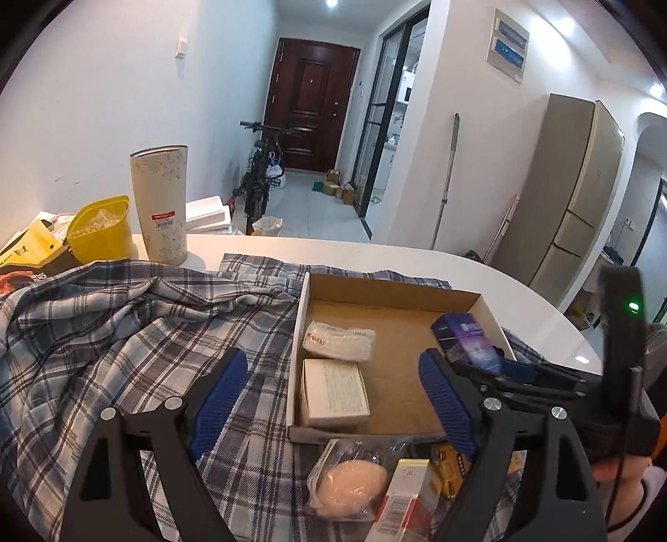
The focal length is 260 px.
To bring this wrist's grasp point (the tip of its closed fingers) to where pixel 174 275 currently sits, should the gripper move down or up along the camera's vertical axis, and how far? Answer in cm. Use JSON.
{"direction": "up", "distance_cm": 4.1}

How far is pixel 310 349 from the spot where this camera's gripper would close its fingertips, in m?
0.06

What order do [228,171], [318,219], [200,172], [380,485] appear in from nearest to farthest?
[380,485]
[200,172]
[228,171]
[318,219]

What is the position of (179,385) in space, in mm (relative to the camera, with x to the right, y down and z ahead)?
(-140, 95, 189)

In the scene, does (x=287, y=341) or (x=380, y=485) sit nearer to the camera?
(x=380, y=485)

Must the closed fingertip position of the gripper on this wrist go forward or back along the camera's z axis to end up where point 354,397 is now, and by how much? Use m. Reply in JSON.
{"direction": "forward", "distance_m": 0.037}

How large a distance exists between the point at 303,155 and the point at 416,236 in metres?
2.82

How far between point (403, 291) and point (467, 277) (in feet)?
0.81

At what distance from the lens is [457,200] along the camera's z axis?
1.45m

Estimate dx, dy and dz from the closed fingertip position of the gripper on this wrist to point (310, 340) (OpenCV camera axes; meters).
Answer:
(-0.017, 0.009, 0.058)

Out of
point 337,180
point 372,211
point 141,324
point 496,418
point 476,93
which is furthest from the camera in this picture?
point 337,180

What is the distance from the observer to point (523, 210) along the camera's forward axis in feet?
4.68

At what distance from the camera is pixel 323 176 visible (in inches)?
145.73

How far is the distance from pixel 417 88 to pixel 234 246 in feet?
5.02

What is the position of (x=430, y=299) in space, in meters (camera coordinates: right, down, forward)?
(0.126, 0.023, 0.316)

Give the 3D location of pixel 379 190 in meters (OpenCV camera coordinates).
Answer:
(0.504, -0.998, 2.670)

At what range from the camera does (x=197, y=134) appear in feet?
3.87

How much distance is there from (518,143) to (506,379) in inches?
73.65

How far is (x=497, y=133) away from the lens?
1179 millimetres

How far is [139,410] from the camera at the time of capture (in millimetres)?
155

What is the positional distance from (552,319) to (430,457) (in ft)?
1.57

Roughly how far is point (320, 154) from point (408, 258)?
373.5 cm

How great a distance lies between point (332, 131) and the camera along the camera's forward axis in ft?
11.35

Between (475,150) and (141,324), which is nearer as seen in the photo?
(141,324)

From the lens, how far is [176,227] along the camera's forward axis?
29.6 centimetres

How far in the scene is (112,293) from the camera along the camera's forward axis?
0.608 ft

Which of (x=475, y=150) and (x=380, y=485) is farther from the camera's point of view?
(x=475, y=150)
